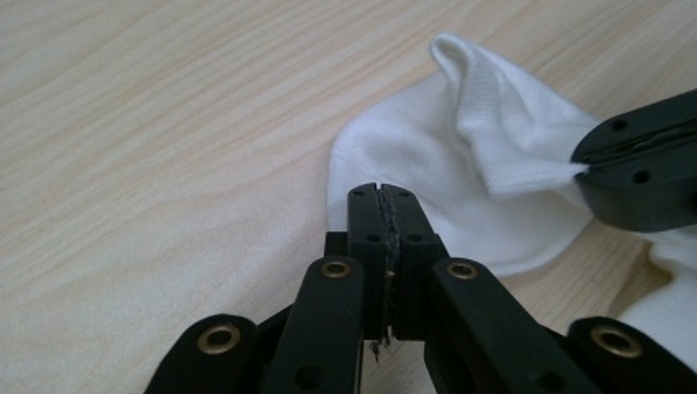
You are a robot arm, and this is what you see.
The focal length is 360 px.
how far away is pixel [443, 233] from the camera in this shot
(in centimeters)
10.1cm

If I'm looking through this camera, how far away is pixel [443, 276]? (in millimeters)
66mm

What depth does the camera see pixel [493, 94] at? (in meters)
0.095m

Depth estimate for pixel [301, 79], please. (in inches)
6.1in

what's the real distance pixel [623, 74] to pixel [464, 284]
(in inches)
6.3in

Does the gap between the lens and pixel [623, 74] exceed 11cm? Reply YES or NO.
YES

